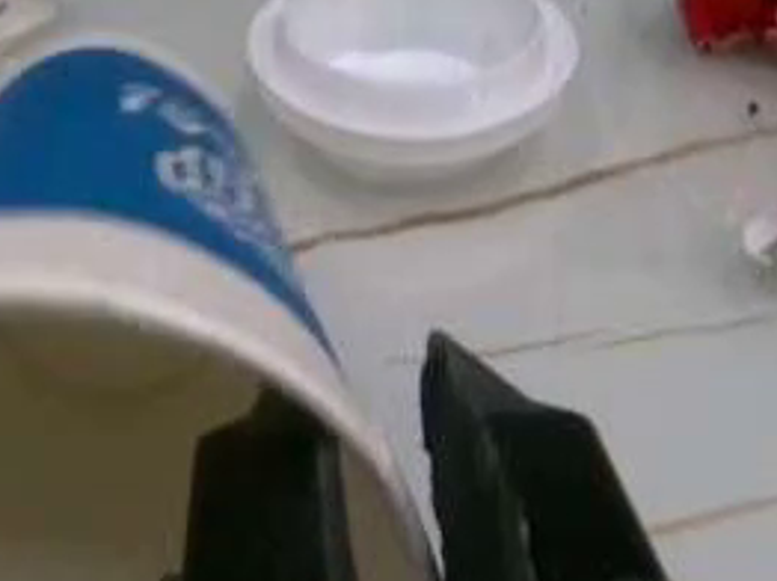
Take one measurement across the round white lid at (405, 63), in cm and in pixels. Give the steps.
Real span ≈ 8.8 cm
Endpoints: (247, 63), (576, 63)
Span in the image = 576 - 247 = 329 px
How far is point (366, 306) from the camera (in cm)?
21.6
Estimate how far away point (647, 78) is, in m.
0.276
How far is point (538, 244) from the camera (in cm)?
22.6
